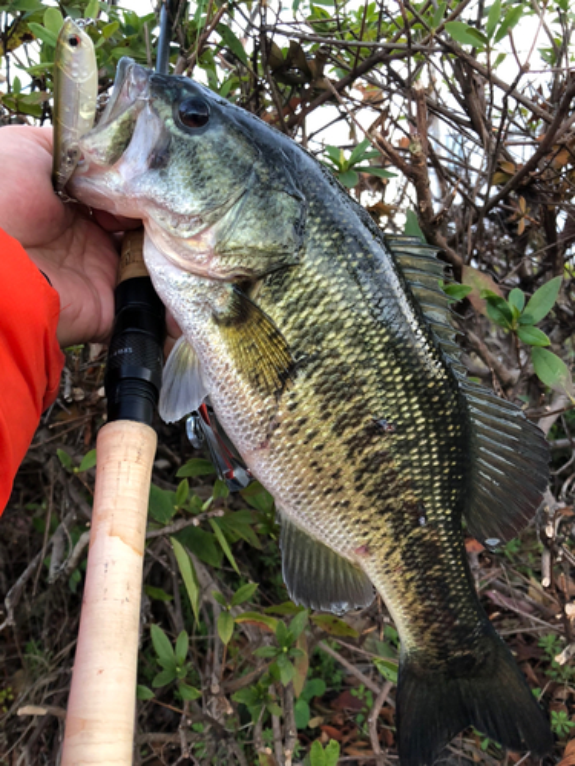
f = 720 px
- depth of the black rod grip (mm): 383
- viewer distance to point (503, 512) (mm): 423
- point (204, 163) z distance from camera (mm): 386
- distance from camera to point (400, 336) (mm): 390
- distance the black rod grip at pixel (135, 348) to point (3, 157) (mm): 132
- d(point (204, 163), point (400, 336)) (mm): 142
